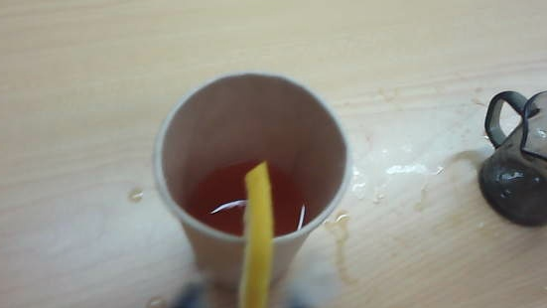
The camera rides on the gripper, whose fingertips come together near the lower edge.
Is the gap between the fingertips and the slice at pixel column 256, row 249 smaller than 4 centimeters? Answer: yes
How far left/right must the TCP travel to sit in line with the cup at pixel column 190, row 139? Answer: 0.032 meters to the left
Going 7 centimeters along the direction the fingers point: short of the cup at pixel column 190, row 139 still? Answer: yes
